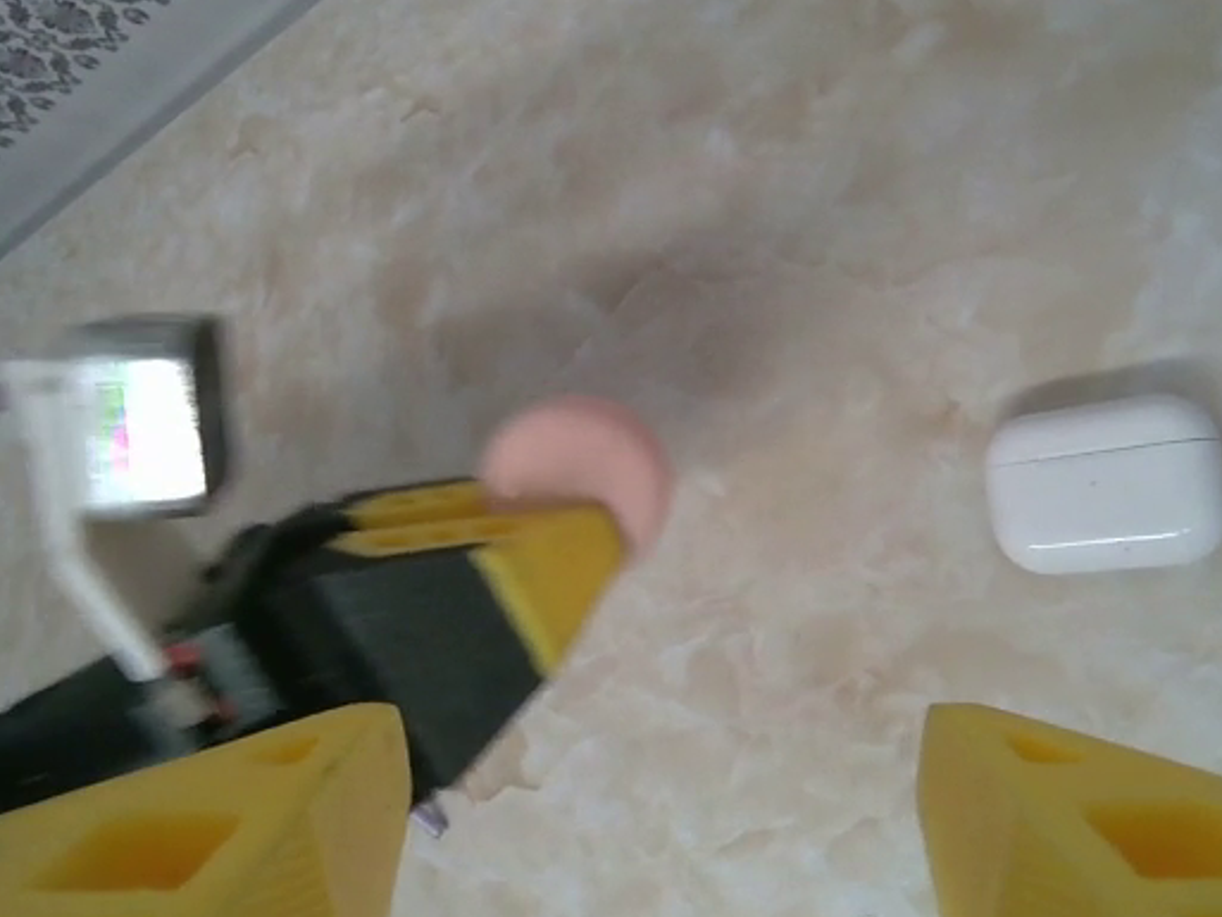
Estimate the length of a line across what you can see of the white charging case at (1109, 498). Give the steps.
Physical size: about 4.2 cm
Opposite edges: (1095, 406), (1120, 566)
Apparent size = sqrt((1120 - 1095)^2 + (566 - 406)^2) = 162 px
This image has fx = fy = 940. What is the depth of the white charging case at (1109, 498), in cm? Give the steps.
Distance = focal length * physical size / apparent size = 940 * 4.2 / 162 = 24.4 cm
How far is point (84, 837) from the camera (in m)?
0.067
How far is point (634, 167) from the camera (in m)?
0.382
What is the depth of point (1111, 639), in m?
0.255
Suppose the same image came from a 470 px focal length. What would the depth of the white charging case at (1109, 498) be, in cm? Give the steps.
Distance = focal length * physical size / apparent size = 470 * 4.2 / 162 = 12.2 cm
